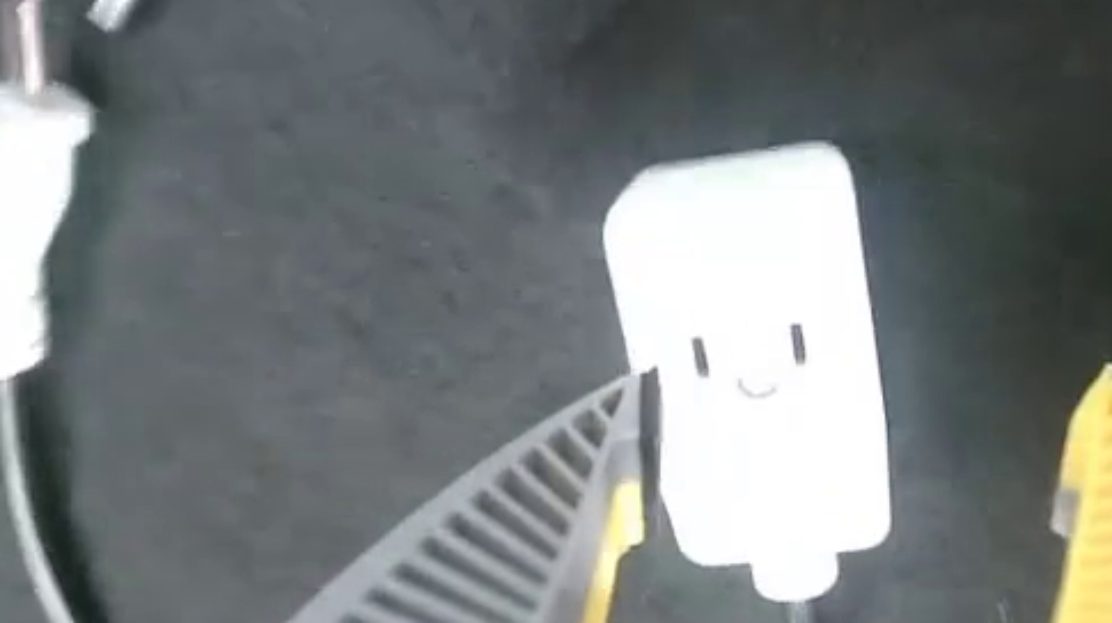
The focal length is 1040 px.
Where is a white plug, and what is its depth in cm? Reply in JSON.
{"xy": [734, 253], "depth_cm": 12.8}
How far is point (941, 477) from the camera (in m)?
0.151
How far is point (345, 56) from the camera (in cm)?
14.0
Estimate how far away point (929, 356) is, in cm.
14.6
